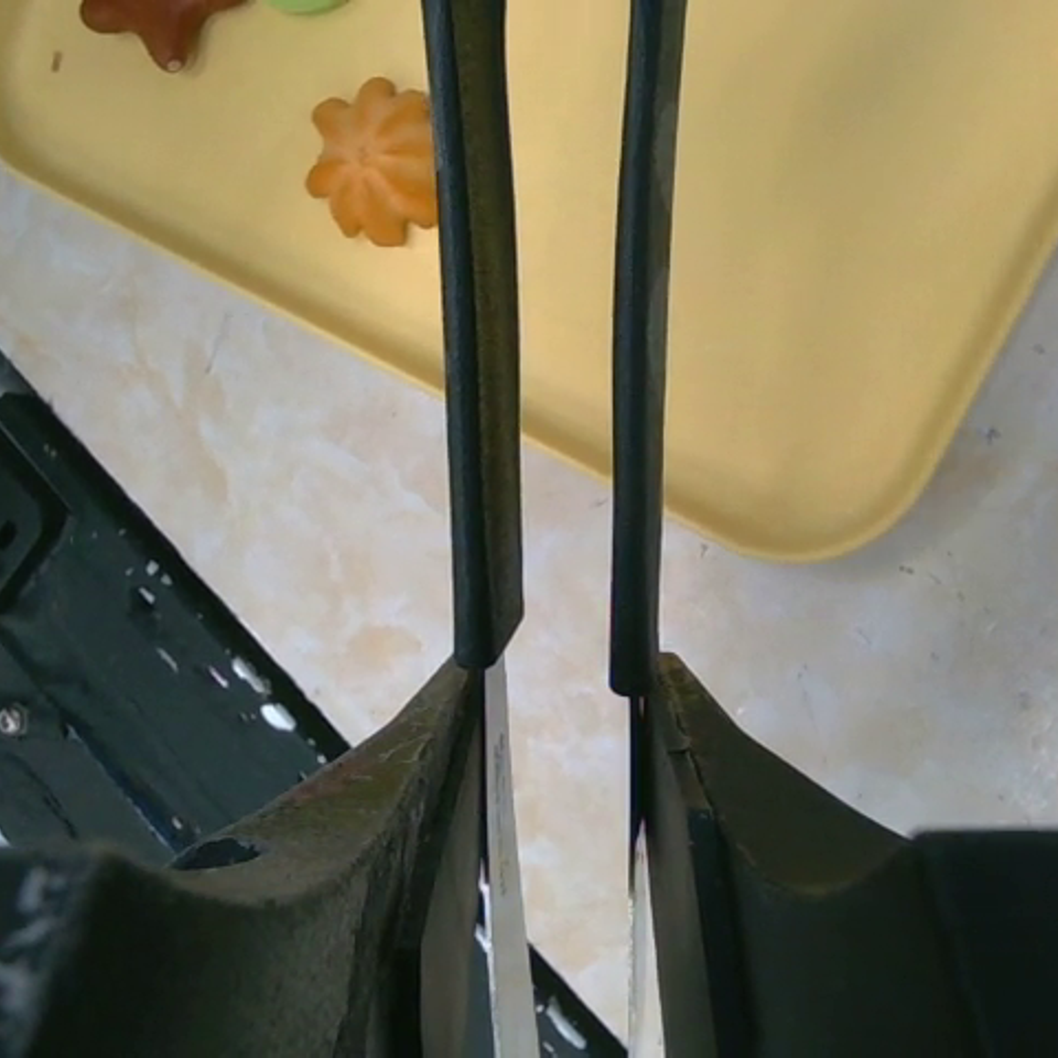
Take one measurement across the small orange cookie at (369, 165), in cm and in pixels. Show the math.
Actual size ≈ 4.3 cm
Endpoints: (364, 85), (375, 243)
Size in the image = √((375 - 364)² + (243 - 85)²) = 158 px
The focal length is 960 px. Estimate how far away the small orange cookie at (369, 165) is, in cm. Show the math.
Distance from the camera = focal length · actual size / size in the image = 960 · 4.3 / 158 = 26.1 cm
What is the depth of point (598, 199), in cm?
24.6
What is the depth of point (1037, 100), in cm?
21.7
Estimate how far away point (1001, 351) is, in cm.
22.8
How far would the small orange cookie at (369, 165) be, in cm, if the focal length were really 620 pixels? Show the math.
Distance from the camera = focal length · actual size / size in the image = 620 · 4.3 / 158 = 16.9 cm
